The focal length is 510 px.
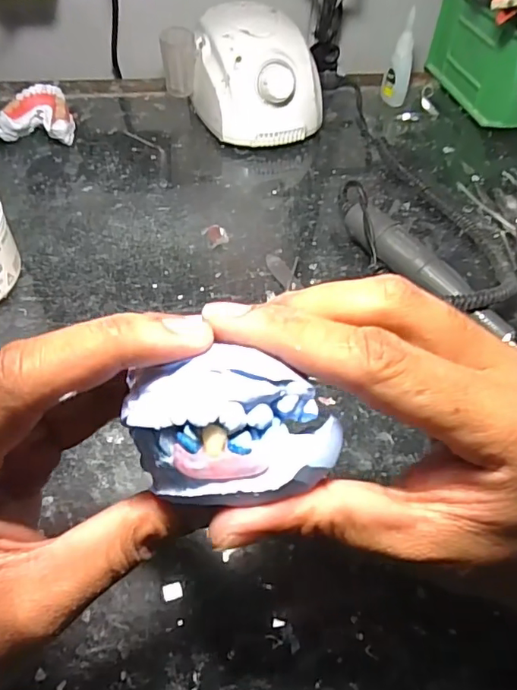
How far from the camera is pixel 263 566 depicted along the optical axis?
0.246 m

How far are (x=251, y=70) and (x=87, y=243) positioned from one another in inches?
8.20

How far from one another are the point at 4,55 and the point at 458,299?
1.674 ft

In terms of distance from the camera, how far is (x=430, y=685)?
0.223 metres

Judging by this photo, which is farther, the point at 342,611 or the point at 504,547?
the point at 342,611

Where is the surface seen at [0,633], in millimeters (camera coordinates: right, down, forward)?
(-69, 78, 137)

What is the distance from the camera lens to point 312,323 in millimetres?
141

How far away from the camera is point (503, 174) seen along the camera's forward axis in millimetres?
474

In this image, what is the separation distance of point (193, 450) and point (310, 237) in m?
0.299

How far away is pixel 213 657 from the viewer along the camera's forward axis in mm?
223

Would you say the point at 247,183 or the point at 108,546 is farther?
the point at 247,183

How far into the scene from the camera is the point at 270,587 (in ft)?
0.792

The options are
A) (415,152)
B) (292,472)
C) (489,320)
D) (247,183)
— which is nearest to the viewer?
(292,472)

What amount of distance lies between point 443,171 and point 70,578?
45.4 centimetres

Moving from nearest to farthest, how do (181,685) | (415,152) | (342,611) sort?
1. (181,685)
2. (342,611)
3. (415,152)

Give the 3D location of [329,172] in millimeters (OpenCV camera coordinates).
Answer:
(63, -154, 462)

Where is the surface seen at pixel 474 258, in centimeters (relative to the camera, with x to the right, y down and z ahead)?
(16.5, -6.6, 39.7)

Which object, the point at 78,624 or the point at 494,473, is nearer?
the point at 494,473

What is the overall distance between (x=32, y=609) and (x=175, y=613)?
0.110 m

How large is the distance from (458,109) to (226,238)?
1.090 ft

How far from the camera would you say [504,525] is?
0.143 meters

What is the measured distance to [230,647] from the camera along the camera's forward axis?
0.741ft

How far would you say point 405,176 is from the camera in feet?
1.490
